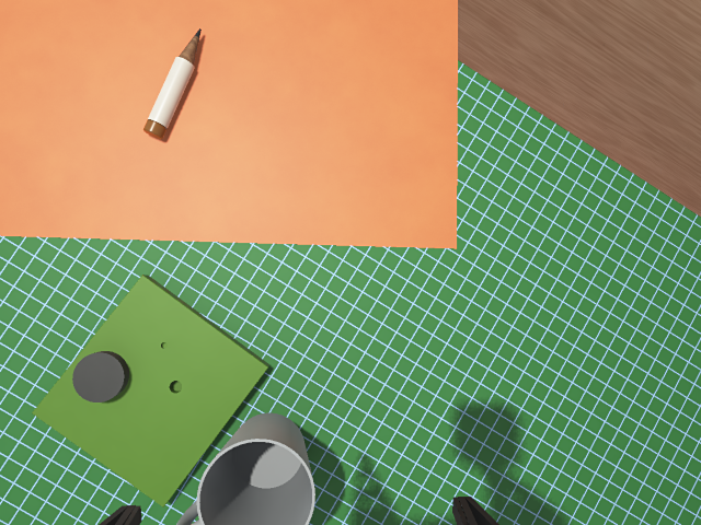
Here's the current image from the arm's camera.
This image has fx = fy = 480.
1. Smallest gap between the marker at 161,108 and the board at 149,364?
12.5 cm.
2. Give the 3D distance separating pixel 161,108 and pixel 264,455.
32.5 cm.
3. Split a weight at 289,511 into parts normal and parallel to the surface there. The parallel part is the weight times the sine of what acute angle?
86 deg.
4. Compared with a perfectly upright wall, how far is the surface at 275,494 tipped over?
4 deg.
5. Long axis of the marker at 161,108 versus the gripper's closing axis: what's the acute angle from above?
67 deg.
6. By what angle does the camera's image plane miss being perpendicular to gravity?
6 deg.
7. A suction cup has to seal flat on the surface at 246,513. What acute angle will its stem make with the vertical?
86 deg.
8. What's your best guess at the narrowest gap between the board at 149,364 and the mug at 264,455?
1.1 cm.
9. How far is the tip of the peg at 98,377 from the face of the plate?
1.2 cm.
